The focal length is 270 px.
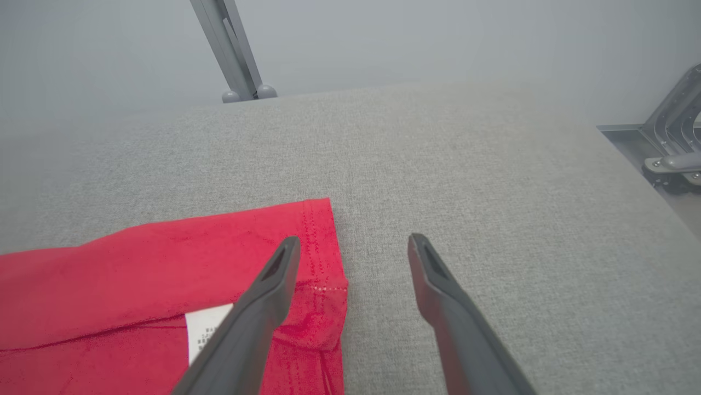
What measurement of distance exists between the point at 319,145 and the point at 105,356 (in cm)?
19.5

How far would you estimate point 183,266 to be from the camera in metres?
0.15

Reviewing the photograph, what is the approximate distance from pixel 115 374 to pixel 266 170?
0.505ft

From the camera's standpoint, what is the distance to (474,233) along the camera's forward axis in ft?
0.56

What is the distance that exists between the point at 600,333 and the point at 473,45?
531 millimetres

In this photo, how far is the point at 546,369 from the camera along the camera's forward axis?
127mm

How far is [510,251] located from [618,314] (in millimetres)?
62

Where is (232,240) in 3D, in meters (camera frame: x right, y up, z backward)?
(-0.069, -0.013, -0.159)

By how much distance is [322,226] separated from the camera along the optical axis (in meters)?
0.16

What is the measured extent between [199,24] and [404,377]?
0.60 m

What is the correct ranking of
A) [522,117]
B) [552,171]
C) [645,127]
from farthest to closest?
[645,127] → [522,117] → [552,171]

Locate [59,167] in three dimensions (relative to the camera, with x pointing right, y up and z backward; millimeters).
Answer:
(-273, 47, -243)

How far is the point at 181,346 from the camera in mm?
132

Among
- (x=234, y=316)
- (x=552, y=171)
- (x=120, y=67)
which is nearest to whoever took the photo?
(x=234, y=316)

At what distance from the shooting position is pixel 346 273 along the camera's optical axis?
15.9cm

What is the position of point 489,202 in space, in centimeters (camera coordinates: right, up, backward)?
(9.7, 1.1, -18.6)

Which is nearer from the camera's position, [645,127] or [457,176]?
[457,176]

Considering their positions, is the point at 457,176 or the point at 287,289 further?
the point at 457,176

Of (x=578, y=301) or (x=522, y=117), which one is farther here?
(x=522, y=117)

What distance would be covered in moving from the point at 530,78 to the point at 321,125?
9.44 inches

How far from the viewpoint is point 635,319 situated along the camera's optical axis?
13.8 cm

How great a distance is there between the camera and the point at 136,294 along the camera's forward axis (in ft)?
0.47

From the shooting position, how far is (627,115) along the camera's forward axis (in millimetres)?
613
